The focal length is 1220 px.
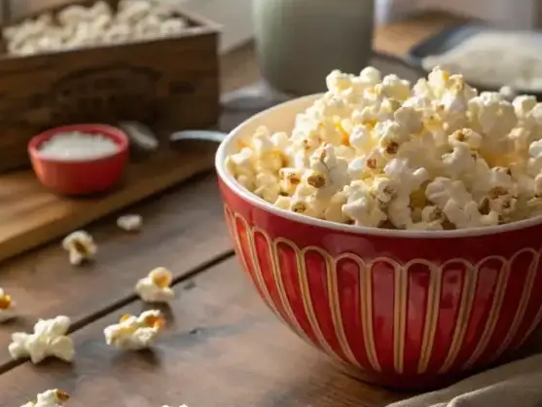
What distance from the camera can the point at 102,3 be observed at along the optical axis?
1271 mm

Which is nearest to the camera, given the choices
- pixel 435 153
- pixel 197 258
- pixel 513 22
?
pixel 435 153

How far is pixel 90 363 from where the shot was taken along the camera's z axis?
884 mm

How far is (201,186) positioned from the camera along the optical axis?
3.82 ft

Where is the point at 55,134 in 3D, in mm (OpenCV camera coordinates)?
(-200, -64, 1138)

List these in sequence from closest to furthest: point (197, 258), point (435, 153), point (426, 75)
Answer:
point (435, 153) → point (197, 258) → point (426, 75)

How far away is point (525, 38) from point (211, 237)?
0.54 m

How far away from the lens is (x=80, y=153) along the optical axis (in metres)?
1.11

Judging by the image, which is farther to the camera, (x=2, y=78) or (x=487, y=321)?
(x=2, y=78)

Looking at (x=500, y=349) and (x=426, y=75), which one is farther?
(x=426, y=75)

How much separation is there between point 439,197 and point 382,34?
0.87m

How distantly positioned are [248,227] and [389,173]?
0.10 metres

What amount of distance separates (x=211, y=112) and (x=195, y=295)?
12.8 inches

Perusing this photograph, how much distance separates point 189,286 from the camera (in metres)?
0.99

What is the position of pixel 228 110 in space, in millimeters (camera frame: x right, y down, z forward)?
(-46, -100, 1313)

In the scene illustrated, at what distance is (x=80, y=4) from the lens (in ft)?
4.17

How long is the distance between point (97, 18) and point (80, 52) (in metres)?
0.10

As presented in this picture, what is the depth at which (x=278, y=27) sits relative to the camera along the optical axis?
51.5 inches

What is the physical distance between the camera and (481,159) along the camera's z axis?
2.54 feet

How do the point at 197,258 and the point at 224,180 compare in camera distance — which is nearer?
the point at 224,180

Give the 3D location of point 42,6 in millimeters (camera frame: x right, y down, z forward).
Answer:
(-250, -215, 1328)

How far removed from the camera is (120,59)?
1167mm

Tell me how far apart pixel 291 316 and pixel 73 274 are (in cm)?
26
